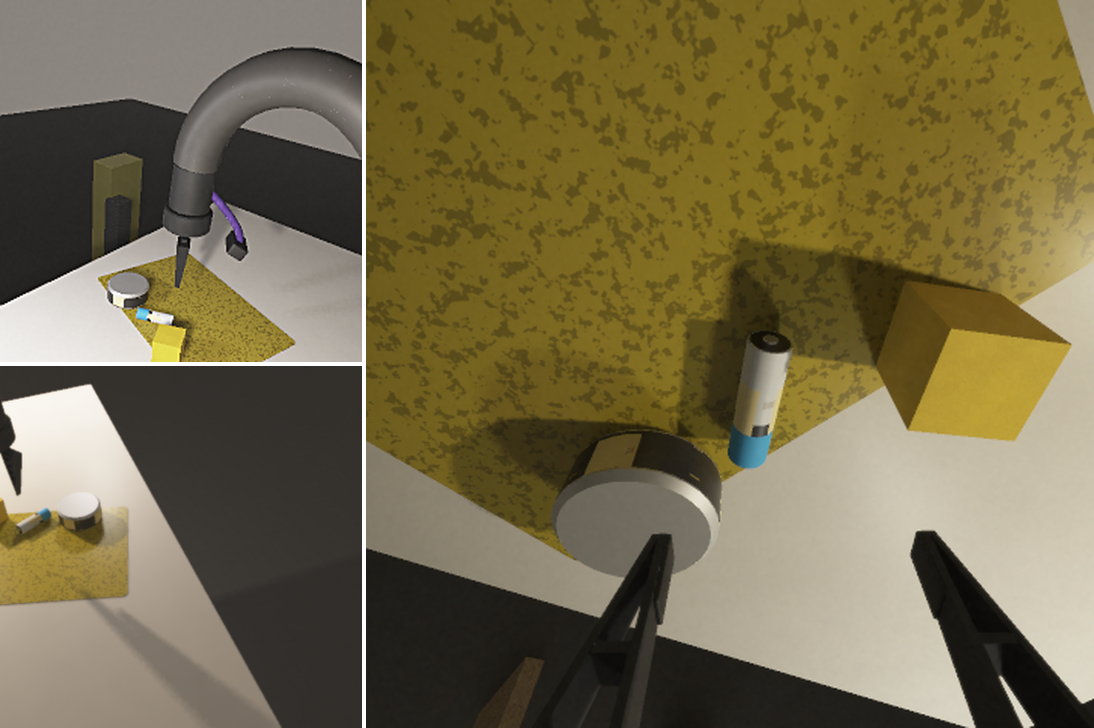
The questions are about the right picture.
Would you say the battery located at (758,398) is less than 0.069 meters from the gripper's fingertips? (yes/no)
no
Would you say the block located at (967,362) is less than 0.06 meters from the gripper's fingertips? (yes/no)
no
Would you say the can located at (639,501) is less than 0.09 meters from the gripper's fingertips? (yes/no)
no
